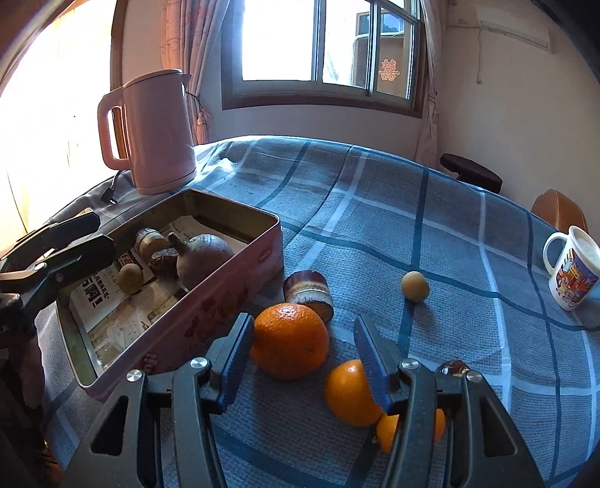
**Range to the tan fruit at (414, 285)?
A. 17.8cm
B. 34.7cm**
A

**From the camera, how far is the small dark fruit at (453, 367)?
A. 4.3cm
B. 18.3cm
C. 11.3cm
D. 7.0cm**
C

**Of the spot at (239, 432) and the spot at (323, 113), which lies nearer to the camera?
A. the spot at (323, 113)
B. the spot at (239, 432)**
B

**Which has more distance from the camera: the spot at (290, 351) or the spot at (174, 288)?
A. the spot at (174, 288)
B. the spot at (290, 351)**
A

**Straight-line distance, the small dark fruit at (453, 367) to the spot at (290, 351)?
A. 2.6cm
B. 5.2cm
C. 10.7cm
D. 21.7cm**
C

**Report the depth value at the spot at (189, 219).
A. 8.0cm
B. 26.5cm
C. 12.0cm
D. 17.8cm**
B

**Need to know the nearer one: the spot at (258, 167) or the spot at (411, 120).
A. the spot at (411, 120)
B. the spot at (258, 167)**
B

